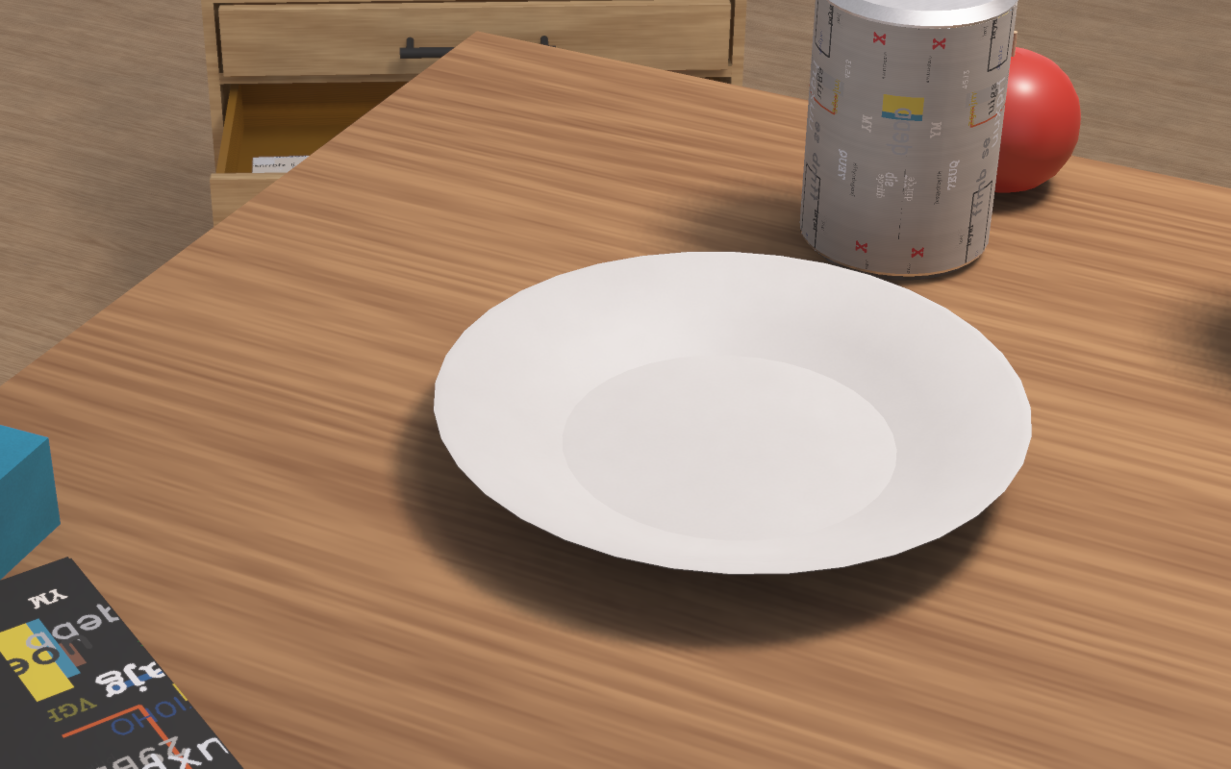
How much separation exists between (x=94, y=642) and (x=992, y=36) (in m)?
0.386

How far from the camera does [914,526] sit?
2.256 ft

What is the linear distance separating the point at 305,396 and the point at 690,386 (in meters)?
0.134

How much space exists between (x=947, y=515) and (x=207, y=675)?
22.9 centimetres

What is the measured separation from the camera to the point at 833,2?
810 millimetres

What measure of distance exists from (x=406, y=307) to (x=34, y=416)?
0.144 metres

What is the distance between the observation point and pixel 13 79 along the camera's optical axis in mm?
3079

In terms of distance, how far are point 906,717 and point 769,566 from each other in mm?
60

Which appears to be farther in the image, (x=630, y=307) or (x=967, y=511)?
(x=630, y=307)

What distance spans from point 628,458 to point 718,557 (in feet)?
0.243

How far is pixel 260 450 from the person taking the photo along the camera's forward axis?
0.747 m

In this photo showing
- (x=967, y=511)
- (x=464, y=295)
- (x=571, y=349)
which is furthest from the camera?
(x=464, y=295)

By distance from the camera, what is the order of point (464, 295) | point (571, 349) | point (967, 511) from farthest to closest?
point (464, 295) > point (571, 349) > point (967, 511)

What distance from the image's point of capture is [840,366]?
31.00 inches

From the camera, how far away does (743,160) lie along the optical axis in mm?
939

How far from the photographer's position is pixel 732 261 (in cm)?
81.9

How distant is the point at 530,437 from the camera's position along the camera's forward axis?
741 millimetres

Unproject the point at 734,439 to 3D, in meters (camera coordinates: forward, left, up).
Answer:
(0.751, -0.040, -0.019)

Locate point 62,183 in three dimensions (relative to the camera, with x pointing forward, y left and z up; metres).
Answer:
(2.818, 0.697, 0.254)

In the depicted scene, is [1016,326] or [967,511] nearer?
[967,511]

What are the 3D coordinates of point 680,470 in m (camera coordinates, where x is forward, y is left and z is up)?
(0.734, -0.021, -0.028)

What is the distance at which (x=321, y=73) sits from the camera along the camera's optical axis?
7.350ft
